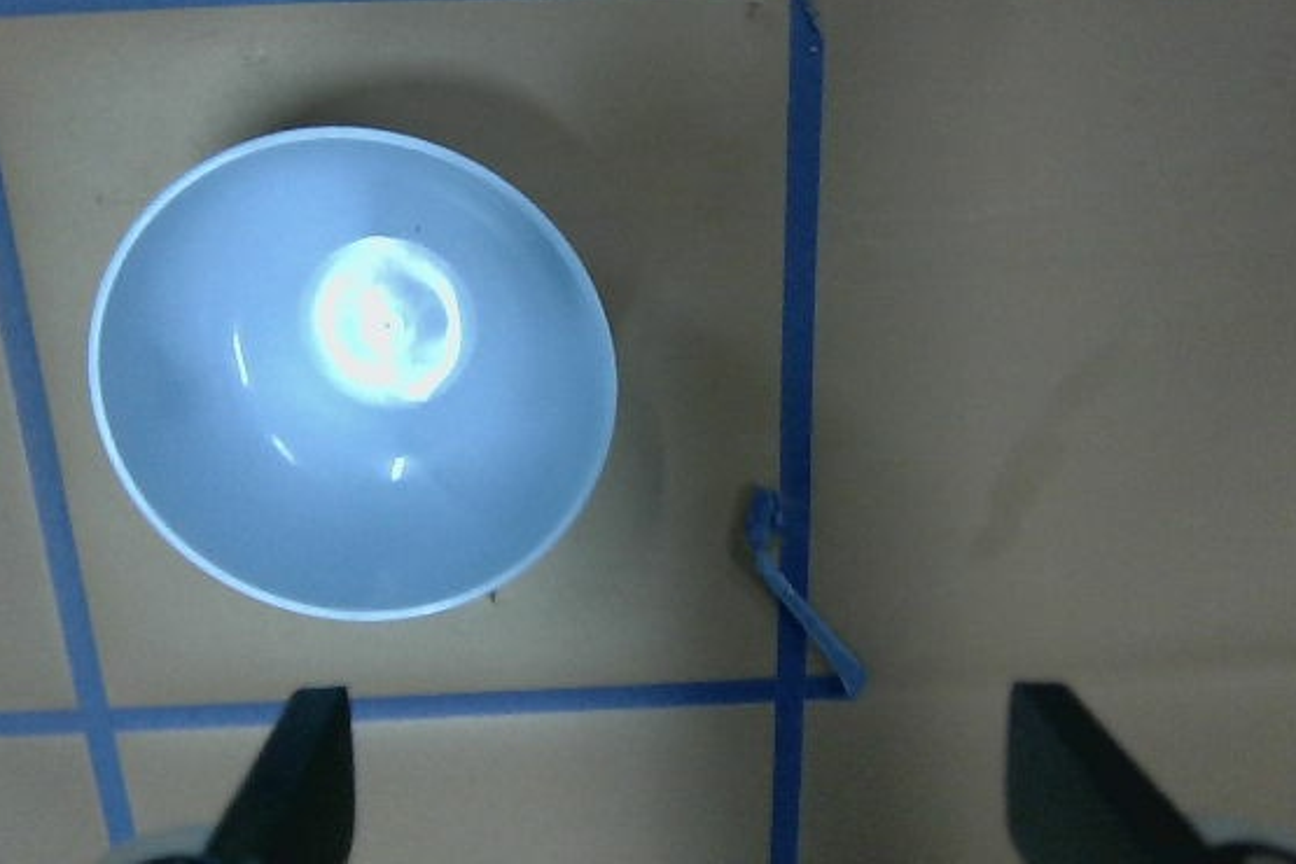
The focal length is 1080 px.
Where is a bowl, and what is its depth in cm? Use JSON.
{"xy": [353, 360], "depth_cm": 33.0}
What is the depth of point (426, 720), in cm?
37.6
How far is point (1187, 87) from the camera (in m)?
0.315
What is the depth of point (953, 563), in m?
0.362
